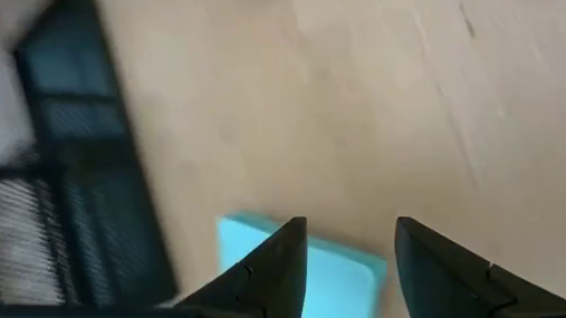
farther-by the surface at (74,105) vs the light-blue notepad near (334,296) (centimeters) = 10
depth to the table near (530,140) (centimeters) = 11
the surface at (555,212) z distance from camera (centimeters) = 11
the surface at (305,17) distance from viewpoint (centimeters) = 16
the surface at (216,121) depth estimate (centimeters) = 19
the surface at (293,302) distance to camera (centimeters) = 8
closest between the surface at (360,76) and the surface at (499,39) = surface at (499,39)
